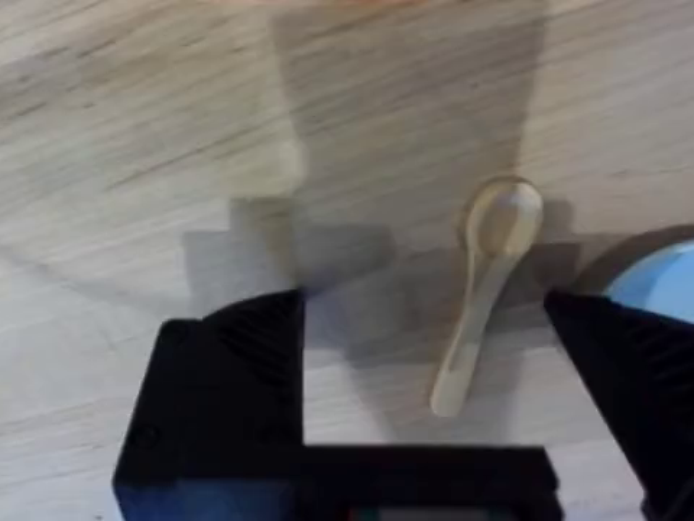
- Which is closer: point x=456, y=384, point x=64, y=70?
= point x=64, y=70
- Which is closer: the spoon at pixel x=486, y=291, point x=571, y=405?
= spoon at pixel x=486, y=291
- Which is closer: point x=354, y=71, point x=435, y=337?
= point x=354, y=71
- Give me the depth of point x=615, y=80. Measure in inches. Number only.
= 6.9
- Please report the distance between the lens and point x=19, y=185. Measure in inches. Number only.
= 6.9
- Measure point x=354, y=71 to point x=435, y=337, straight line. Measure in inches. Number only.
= 4.4
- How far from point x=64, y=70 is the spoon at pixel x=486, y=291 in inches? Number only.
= 6.5
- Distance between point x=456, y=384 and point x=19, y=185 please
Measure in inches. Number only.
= 7.4
